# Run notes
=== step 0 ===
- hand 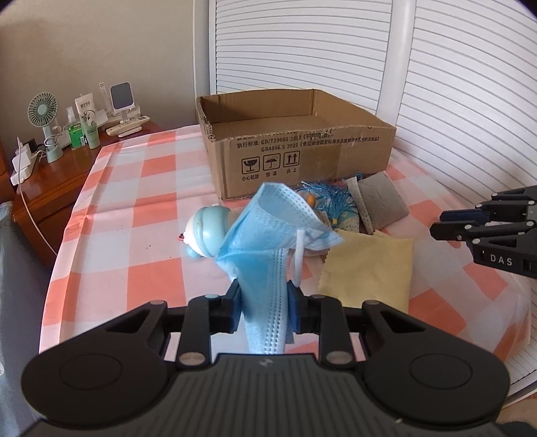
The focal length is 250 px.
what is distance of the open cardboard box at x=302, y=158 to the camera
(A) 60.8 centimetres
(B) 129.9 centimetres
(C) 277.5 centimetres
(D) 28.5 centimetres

D

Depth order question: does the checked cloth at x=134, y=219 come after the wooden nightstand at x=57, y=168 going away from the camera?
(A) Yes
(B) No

B

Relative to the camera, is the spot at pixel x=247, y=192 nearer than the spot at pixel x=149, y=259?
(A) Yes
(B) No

B

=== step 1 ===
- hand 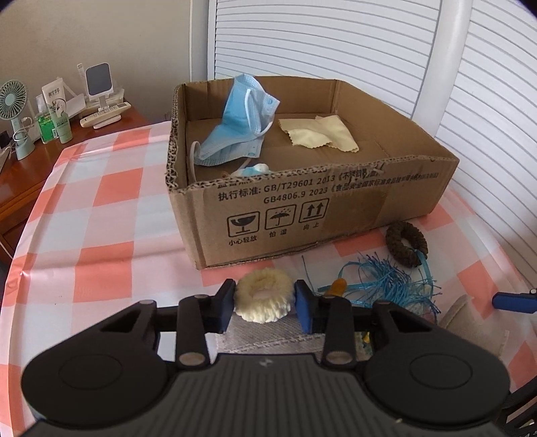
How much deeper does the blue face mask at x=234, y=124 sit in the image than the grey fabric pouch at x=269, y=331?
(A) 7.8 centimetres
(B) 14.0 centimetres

B

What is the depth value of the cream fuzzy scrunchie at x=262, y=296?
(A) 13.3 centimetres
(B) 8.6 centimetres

A

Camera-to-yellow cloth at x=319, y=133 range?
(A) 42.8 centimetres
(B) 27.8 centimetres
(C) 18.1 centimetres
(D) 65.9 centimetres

B

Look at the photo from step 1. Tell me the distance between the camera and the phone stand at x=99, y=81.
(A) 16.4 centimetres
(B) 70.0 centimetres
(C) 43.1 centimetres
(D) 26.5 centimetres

C

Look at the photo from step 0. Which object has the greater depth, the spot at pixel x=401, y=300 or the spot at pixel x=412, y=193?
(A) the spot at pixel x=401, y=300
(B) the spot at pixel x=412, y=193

B

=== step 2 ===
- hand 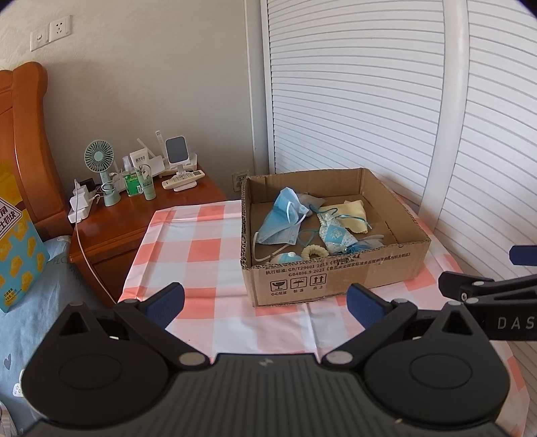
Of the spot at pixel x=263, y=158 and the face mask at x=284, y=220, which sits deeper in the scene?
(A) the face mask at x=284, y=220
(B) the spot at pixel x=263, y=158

B

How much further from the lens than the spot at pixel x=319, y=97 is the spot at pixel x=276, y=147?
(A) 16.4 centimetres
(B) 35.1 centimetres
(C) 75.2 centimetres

B

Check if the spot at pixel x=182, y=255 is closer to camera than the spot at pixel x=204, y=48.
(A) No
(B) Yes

B

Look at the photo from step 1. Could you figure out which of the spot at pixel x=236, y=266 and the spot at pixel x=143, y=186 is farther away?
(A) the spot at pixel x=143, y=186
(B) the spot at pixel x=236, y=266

A

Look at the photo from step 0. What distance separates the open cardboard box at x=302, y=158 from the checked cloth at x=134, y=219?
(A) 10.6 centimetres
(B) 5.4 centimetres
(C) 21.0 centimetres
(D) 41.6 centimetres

C

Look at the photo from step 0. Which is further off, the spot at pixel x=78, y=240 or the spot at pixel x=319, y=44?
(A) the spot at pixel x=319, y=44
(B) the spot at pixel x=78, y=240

A

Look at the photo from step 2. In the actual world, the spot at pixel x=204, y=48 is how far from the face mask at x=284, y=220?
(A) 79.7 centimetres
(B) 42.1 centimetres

A

